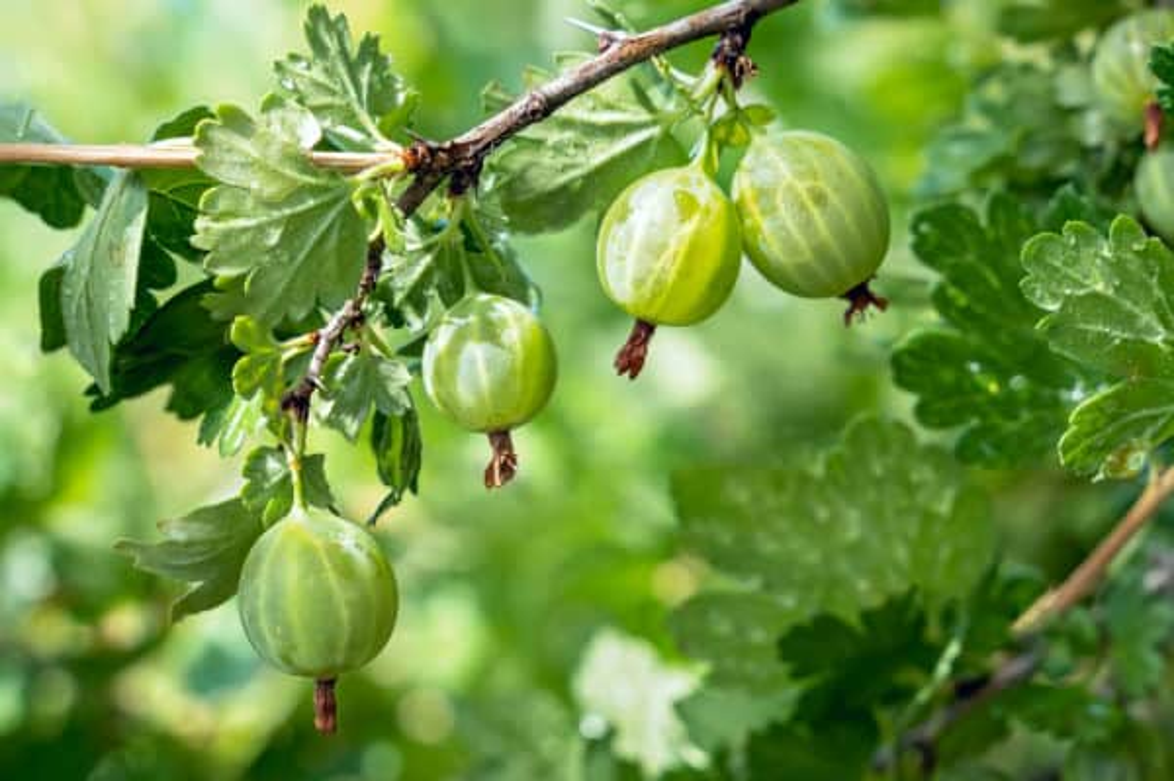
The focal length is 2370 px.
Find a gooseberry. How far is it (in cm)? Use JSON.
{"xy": [317, 599], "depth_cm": 25.0}
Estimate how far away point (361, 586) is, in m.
0.25
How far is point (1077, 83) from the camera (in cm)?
33.6
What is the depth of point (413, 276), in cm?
26.8
